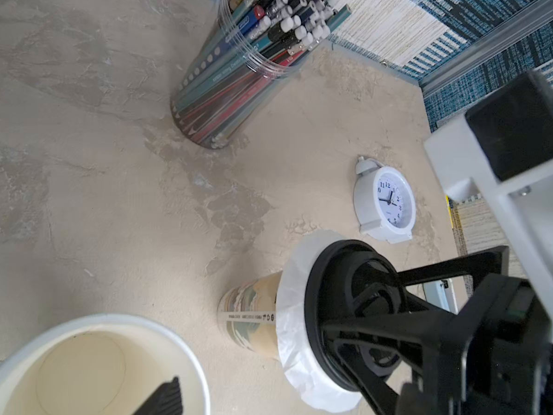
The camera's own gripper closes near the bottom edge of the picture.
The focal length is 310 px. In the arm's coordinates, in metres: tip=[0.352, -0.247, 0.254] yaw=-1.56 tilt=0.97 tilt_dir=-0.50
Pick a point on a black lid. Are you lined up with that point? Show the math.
Black lid: pixel (337, 311)
Where the gripper would land if lowered vertically: (209, 381)
Gap right in the picture: about 0.072 m
Gap up in the picture: about 0.032 m
Picture right, in the arm's axes = (cos(yaw), sin(yaw)) = (cos(-1.56), sin(-1.56)) = (0.011, -1.000)
Picture up, in the arm's axes = (-sin(yaw), cos(yaw)) = (1.000, 0.011)
Move = gap right * picture right + gap up * picture up = 0.072 * (0.011, -1.000) + 0.032 * (1.000, 0.011) = (0.033, -0.072) m
Target = tip + move = (0.352, -0.247) + (0.033, -0.072) = (0.385, -0.319) m
Length of the move = sqrt(0.033^2 + (-0.072)^2) = 0.079 m
Lined up (within 0.02 m)? 0.079 >= 0.02, so no
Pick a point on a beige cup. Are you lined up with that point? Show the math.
Beige cup: pixel (251, 312)
Where the gripper would land if lowered vertically: (209, 381)
Gap right in the picture: about 0.069 m
Gap up in the picture: about 0.038 m
Picture right, in the arm's axes = (cos(yaw), sin(yaw)) = (cos(-1.56), sin(-1.56)) = (0.011, -1.000)
Picture up, in the arm's axes = (-sin(yaw), cos(yaw)) = (1.000, 0.011)
Move = gap right * picture right + gap up * picture up = 0.069 * (0.011, -1.000) + 0.038 * (1.000, 0.011) = (0.039, -0.069) m
Target = tip + move = (0.352, -0.247) + (0.039, -0.069) = (0.391, -0.316) m
Length of the move = sqrt(0.039^2 + (-0.069)^2) = 0.079 m
Lined up (within 0.02 m)? 0.079 >= 0.02, so no
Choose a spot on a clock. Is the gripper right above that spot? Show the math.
Clock: pixel (387, 202)
Where the gripper would land if lowered vertically: (209, 381)
Gap right in the picture: about 0.330 m
Gap up in the picture: about 0.212 m
Picture right, in the arm's axes = (cos(yaw), sin(yaw)) = (cos(-1.56), sin(-1.56)) = (0.011, -1.000)
Picture up, in the arm's axes = (-sin(yaw), cos(yaw)) = (1.000, 0.011)
Move = gap right * picture right + gap up * picture up = 0.330 * (0.011, -1.000) + 0.212 * (1.000, 0.011) = (0.216, -0.328) m
Target = tip + move = (0.352, -0.247) + (0.216, -0.328) = (0.568, -0.575) m
Length of the move = sqrt(0.216^2 + (-0.328)^2) = 0.393 m
Lined up (within 0.02 m)? 0.393 >= 0.02, so no
